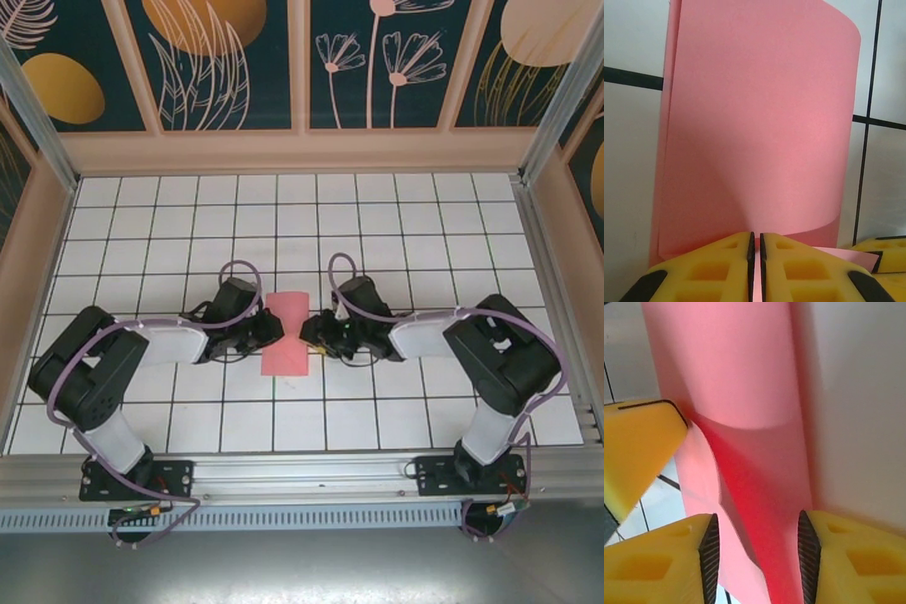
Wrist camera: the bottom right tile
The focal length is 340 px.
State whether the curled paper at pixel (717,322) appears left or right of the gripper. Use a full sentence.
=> The curled paper at pixel (717,322) lies to the gripper's left.
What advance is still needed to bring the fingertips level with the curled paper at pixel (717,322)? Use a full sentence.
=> The approach-axis offset between the TCP and the curled paper at pixel (717,322) is 3.3 centimetres.
